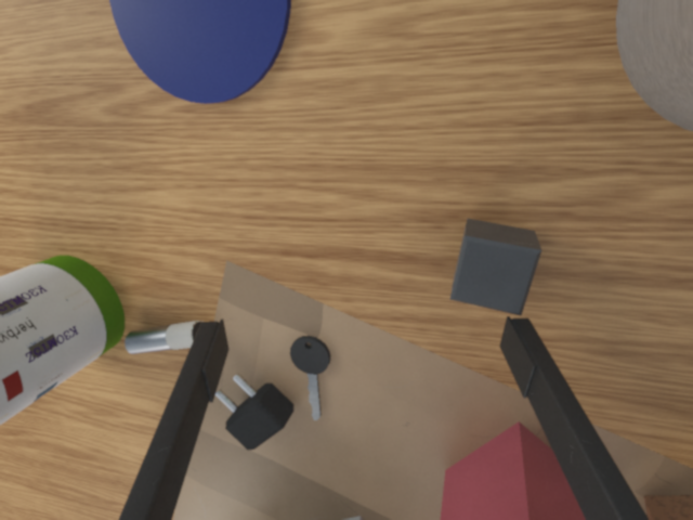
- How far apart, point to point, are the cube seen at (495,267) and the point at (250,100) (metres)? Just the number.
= 0.126
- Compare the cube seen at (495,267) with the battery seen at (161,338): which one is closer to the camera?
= cube
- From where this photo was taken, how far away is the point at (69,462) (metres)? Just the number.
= 0.338
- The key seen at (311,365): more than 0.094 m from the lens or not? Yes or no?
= yes
